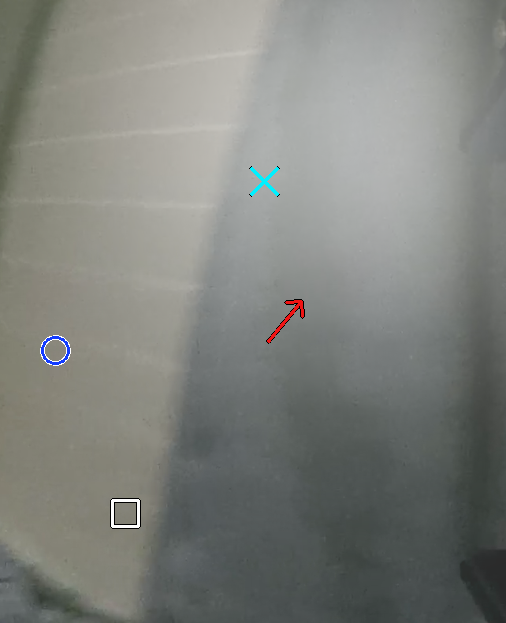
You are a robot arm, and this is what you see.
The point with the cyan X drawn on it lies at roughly 8.8in from the camera.
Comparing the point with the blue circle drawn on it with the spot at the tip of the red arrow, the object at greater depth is the point with the blue circle drawn on it.
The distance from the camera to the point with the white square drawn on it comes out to 11.9in.
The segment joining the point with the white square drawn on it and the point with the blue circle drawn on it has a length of 4.2in.
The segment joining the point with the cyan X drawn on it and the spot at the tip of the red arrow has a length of 2.0in.
